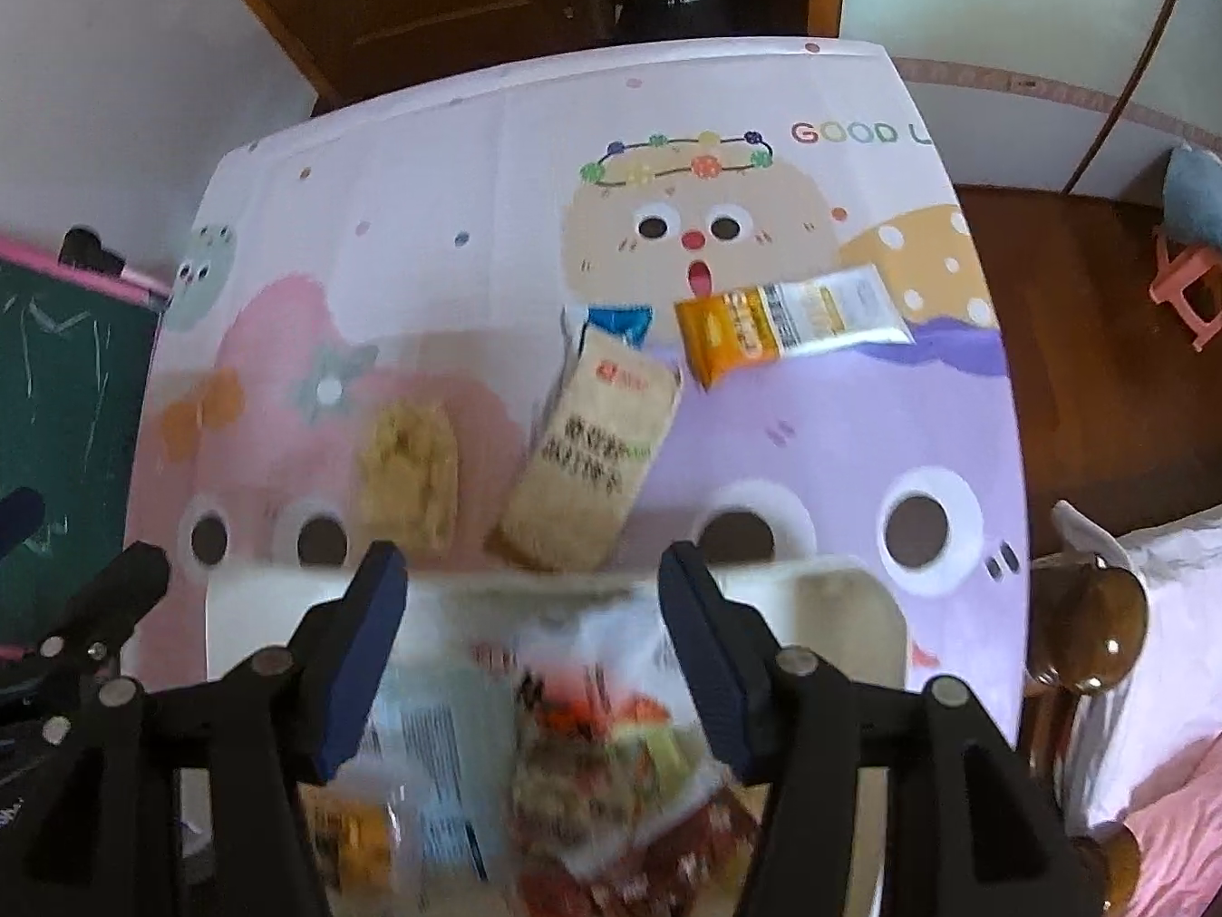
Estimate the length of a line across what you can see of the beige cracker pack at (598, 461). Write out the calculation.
Physical size ≈ 5.8 cm
Endpoints: (535, 437), (645, 480)
Size in the image = √((645 - 535)² + (480 - 437)²) = 118 px
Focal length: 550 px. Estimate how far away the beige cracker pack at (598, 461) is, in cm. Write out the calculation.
Distance from the camera = focal length · physical size / size in the image = 550 · 5.8 / 118 = 27.0 cm
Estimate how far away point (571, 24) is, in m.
1.181
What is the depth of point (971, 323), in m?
0.243
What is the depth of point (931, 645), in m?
0.207
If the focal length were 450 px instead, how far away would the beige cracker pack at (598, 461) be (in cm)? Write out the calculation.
Distance from the camera = focal length · physical size / size in the image = 450 · 5.8 / 118 = 22.1 cm
